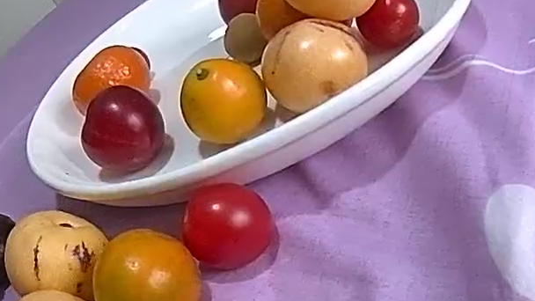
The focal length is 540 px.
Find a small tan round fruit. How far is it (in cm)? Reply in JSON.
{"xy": [314, 60], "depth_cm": 21.4}
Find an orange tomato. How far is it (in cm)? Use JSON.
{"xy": [148, 274], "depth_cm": 16.6}
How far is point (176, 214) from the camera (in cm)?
23.4
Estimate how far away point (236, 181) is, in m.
0.202
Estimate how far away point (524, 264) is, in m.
0.144
